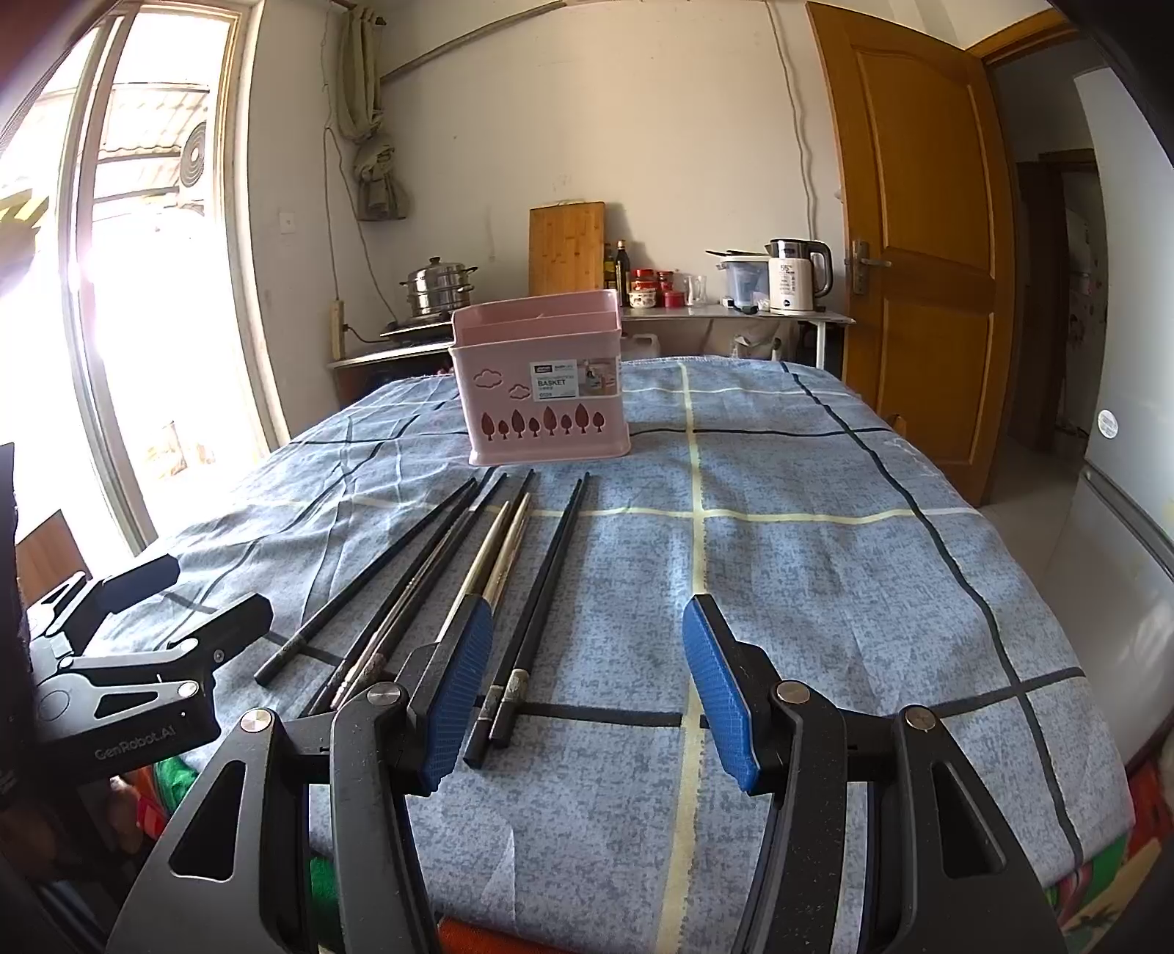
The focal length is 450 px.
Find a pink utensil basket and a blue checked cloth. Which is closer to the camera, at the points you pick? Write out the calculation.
Pink utensil basket: pixel (536, 365), depth: about 36.2 cm
Blue checked cloth: pixel (609, 833), depth: about 11.8 cm
Comparison: 11.8 < 36.2
Closer to the camera: blue checked cloth
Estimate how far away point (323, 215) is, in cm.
129.0
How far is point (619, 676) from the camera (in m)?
0.181
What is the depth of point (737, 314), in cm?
123.3
